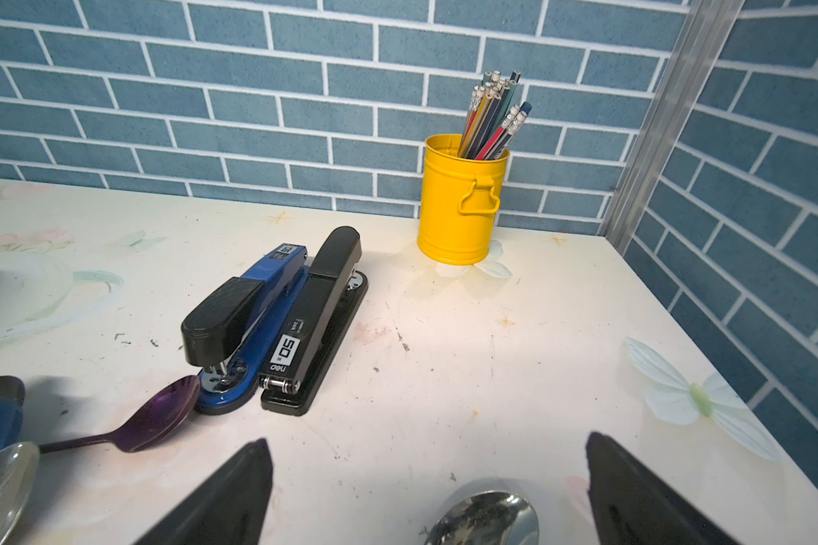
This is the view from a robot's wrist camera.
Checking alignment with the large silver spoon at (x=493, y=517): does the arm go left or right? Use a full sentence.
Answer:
With respect to the fingers, the large silver spoon at (x=493, y=517) is located on the right.
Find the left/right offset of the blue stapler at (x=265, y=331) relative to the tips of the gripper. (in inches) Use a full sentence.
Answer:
For the fingers to line up with the blue stapler at (x=265, y=331), the hand should shift 4.9 inches to the left.
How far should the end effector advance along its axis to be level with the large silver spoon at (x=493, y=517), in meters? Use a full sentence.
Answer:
The fingertips would come level with the large silver spoon at (x=493, y=517) after a forward move of 0.040 meters.
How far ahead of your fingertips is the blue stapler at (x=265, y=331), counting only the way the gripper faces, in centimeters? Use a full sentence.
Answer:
Only counting the approach direction, the blue stapler at (x=265, y=331) is forward of the fingertip plane by 14.9 centimeters.
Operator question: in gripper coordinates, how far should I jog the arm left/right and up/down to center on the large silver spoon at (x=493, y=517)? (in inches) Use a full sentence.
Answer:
The sideways and vertical offset from the gripper's axis to the large silver spoon at (x=493, y=517) is 1.7 inches to the right and 4.3 inches down.
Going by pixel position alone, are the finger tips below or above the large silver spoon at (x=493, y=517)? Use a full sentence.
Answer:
The finger tips appear above the large silver spoon at (x=493, y=517) in the photo.
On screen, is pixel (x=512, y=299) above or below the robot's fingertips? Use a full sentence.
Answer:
In the 2D image, pixel (x=512, y=299) is above the robot's fingertips.
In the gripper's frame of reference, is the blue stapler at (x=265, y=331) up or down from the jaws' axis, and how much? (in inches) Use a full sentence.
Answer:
The up/down offset of the blue stapler at (x=265, y=331) from the tool axis, in the gripper frame, is 3.0 inches down.
